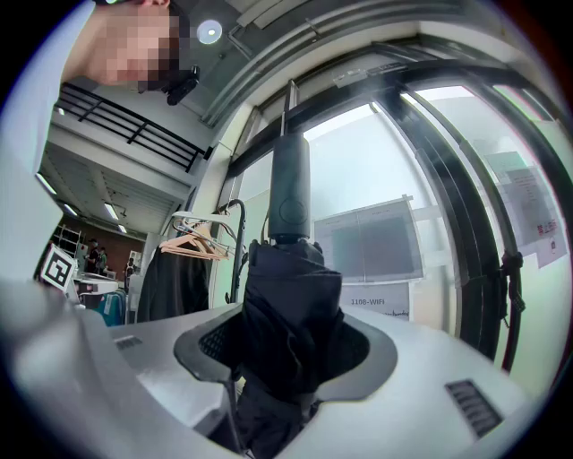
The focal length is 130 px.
Depth comparison of the surface at [370, 273] and the surface at [213, 138]: the farther is the surface at [213, 138].
Depth comparison of the surface at [277, 134] and the surface at [200, 153]: the farther is the surface at [200, 153].
Depth comparison of the surface at [380, 170] and the surface at [400, 247]: the farther is the surface at [380, 170].
In the real scene, the surface at [370, 273] and the surface at [213, 138] are separated by 3.974 m, point to point.
Seen from the camera, the surface at [209, 168] lies at a depth of 1.368 m.
The surface at [200, 153] and the surface at [209, 168] are 1.668 m apart.
